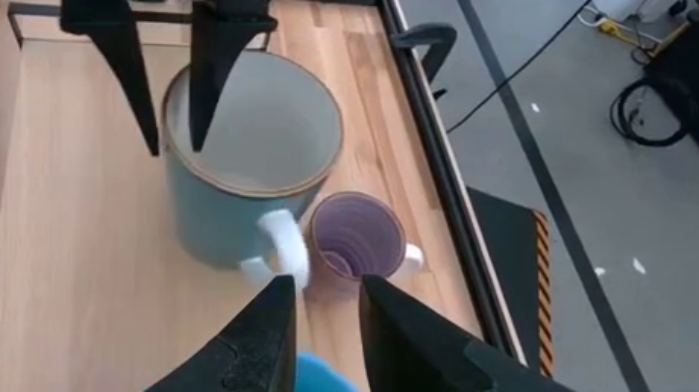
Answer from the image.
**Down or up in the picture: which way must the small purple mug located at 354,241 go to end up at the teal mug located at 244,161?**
up

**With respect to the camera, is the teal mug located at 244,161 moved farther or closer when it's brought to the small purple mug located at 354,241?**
farther

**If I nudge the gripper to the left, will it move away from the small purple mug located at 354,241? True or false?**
true

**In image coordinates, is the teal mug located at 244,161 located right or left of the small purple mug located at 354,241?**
left

